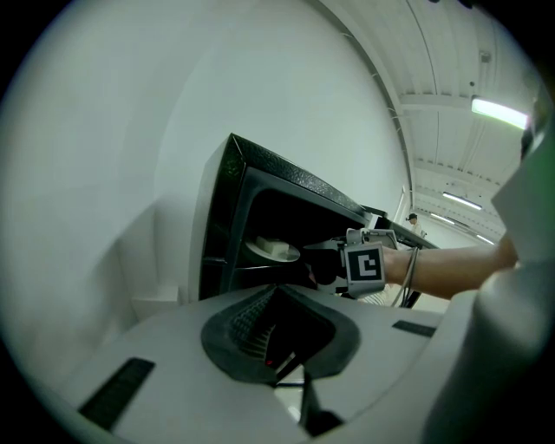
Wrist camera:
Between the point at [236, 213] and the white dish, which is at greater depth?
the white dish
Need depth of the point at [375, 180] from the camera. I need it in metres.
1.29 m
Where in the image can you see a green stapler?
no green stapler in this image
